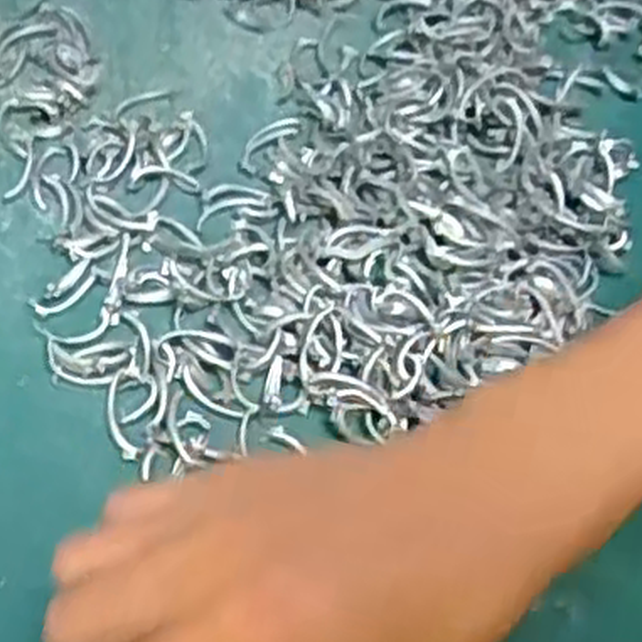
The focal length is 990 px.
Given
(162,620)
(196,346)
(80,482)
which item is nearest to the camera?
(162,620)

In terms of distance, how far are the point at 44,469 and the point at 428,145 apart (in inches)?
7.90

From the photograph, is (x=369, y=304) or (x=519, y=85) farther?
(x=519, y=85)

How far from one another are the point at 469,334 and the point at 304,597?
161 millimetres

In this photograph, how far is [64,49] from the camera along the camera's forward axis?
1.314ft

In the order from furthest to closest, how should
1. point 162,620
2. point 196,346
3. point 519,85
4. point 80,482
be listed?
point 519,85, point 196,346, point 80,482, point 162,620

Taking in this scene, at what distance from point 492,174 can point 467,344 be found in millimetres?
84

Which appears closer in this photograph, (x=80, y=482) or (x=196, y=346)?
(x=80, y=482)

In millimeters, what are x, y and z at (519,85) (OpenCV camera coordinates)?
(77, -94, 425)

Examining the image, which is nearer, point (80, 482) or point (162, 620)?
point (162, 620)

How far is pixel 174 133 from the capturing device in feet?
1.265

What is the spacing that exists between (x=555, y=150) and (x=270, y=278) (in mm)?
126

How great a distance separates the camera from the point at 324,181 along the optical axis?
38.3 centimetres

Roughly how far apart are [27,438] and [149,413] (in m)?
0.041

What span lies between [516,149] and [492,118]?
0.050 feet

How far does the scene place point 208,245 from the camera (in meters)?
0.362

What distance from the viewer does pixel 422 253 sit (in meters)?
0.378

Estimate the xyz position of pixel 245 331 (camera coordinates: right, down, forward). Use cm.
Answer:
(-2.7, 0.4, 34.7)

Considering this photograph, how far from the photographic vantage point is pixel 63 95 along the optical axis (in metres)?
0.383

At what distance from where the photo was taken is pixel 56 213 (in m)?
0.359

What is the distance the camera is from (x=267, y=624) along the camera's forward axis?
214mm

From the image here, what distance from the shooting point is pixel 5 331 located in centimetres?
33.0

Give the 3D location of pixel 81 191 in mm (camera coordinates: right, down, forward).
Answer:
(-90, -49, 365)
